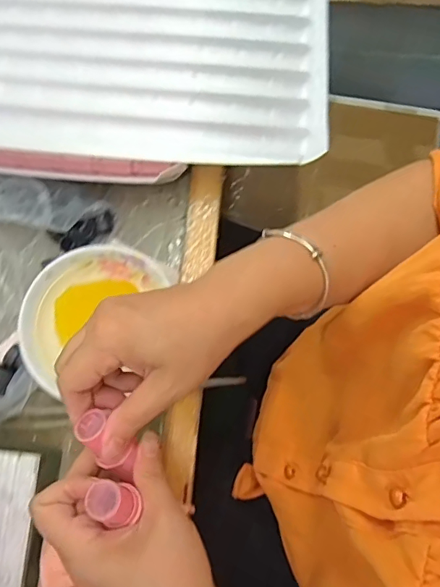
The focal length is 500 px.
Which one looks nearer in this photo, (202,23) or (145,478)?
(145,478)

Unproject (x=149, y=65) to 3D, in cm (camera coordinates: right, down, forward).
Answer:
(-6.4, -20.4, 44.7)

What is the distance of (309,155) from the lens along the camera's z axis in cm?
42.8

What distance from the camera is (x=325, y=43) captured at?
46.4 centimetres

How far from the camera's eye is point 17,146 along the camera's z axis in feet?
1.346

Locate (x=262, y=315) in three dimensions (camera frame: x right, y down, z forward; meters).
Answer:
(0.024, 0.013, 0.301)

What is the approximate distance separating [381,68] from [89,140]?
742 millimetres

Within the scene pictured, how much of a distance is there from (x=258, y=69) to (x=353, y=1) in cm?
47.9

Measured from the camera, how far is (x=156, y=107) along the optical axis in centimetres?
43.5

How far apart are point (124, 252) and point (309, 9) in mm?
284

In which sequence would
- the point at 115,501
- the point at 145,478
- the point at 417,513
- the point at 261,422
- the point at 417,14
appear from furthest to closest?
1. the point at 417,14
2. the point at 261,422
3. the point at 145,478
4. the point at 115,501
5. the point at 417,513

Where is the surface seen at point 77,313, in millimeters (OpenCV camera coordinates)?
(-123, 17, 425)

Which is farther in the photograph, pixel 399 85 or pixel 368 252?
pixel 399 85

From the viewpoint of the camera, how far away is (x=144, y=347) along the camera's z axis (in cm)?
27.7

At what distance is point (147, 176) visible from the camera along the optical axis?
0.436 meters

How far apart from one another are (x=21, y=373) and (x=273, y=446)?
0.223 m

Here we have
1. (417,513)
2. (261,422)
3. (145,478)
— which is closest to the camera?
(417,513)

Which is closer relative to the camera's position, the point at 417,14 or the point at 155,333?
the point at 155,333

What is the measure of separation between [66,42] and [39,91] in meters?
0.058

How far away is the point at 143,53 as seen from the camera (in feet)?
1.476

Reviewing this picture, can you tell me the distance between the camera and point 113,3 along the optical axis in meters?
0.463

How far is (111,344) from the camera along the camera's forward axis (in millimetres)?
274

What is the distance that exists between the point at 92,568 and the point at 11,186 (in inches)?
12.74
